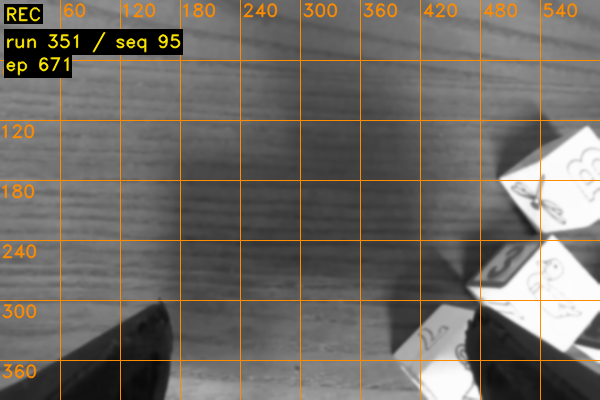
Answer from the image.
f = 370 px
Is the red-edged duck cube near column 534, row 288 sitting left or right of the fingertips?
Right.

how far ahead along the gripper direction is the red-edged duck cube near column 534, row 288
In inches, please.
1.3 inches.

